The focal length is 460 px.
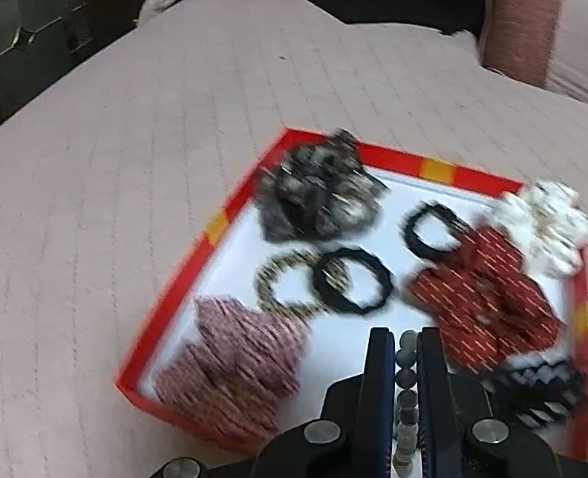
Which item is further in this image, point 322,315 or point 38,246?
point 38,246

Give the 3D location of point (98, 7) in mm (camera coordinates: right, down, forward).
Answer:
(-509, -537, 937)

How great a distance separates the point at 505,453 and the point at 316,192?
254mm

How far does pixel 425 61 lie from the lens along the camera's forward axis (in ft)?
1.80

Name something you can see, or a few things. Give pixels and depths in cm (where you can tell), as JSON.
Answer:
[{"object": "grey bead bracelet", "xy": [408, 413]}, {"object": "red tray", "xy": [171, 312], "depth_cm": 29.2}]

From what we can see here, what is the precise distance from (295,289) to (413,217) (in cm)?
11.3

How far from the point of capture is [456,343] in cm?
25.3

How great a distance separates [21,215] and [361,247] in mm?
331

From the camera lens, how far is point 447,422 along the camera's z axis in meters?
0.08

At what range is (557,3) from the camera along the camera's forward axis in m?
0.48

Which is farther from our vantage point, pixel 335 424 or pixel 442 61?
pixel 442 61

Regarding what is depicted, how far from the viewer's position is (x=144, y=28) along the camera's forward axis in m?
0.68

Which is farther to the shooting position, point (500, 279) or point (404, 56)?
point (404, 56)

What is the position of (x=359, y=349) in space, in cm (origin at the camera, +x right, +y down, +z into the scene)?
(3.9, 6.9, 27.7)

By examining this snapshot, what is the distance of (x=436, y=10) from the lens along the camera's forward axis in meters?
0.61

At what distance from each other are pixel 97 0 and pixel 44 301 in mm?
903

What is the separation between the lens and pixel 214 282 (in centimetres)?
32.2

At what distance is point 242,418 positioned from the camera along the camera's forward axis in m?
0.23
